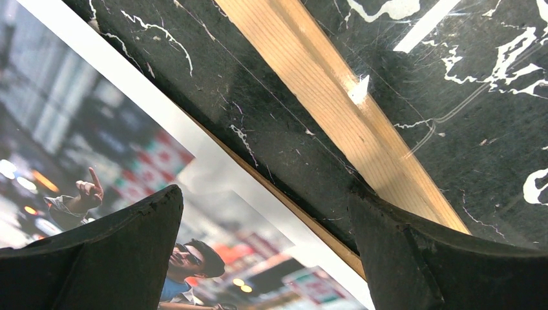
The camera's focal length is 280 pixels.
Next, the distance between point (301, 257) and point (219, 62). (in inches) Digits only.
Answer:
5.0
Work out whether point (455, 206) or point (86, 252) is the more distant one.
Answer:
point (455, 206)
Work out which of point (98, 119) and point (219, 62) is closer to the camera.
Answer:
point (219, 62)
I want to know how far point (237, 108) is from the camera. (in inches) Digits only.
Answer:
5.4
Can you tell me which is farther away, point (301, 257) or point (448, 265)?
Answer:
point (301, 257)
